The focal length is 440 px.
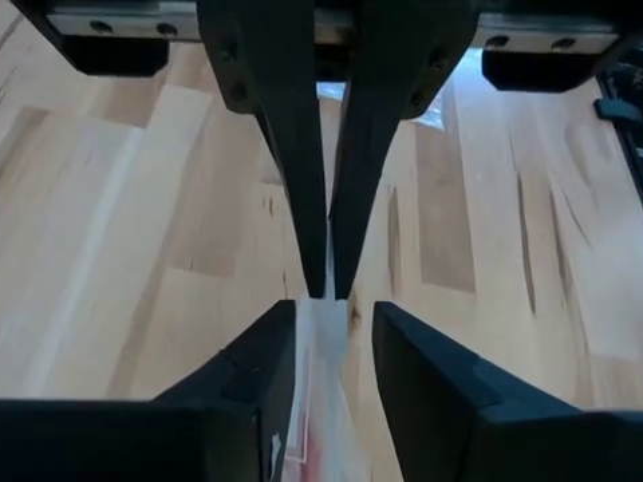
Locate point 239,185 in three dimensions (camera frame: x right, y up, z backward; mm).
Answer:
(-61, 41, -319)

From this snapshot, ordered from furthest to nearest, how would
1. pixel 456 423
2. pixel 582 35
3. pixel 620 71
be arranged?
pixel 620 71 > pixel 582 35 > pixel 456 423

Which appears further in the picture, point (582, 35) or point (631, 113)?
point (631, 113)

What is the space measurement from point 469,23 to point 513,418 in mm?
99

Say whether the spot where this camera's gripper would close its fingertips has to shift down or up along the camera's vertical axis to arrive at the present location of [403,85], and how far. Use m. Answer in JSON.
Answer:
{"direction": "up", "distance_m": 0.061}

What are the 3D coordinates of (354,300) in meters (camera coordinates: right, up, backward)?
(0.022, -0.040, -0.297)

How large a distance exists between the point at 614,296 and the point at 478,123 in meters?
0.190

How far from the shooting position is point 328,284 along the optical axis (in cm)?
12.0

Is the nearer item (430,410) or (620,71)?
(430,410)

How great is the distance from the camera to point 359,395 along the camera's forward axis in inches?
10.42

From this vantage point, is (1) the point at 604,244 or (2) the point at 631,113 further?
(2) the point at 631,113

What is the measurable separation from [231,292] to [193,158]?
0.366 feet

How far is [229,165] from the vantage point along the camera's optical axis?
32.6cm

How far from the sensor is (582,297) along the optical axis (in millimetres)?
350

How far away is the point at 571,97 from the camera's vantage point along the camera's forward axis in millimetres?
490

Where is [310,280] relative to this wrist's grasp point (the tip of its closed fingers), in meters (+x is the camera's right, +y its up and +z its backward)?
(-0.006, 0.009, -0.009)

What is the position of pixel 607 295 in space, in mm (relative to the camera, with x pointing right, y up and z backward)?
(228, -43, -358)

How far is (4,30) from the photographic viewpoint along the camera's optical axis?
0.336 m

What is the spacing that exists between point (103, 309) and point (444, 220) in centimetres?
25.6

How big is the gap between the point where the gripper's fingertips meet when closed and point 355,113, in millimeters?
55

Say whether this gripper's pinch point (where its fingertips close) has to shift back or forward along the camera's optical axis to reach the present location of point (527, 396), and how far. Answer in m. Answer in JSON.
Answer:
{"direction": "back", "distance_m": 0.048}

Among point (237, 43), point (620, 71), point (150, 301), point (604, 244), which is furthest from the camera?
point (620, 71)

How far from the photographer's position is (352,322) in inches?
11.35

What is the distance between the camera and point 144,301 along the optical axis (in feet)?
0.847

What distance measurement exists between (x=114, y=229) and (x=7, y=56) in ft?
0.599

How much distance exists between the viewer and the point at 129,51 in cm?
14.3
